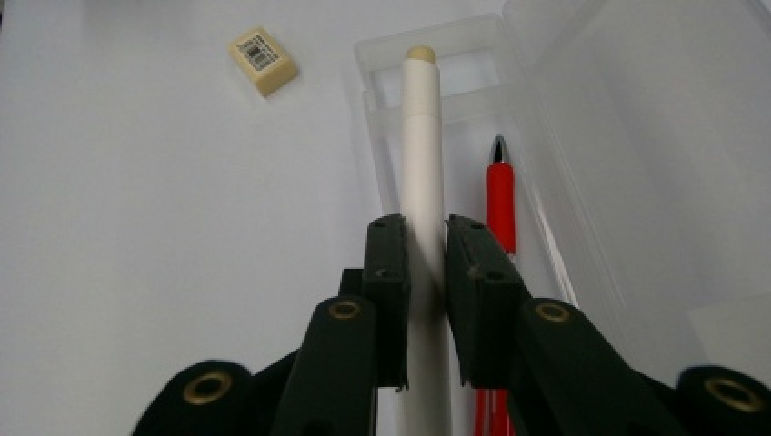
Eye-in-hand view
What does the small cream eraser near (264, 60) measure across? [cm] 2.3 centimetres
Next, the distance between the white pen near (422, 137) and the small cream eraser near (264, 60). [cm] 13.8 centimetres
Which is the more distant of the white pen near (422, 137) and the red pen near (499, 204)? the red pen
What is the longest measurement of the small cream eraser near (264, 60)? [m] 0.034 metres
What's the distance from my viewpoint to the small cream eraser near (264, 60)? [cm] 19.9 centimetres
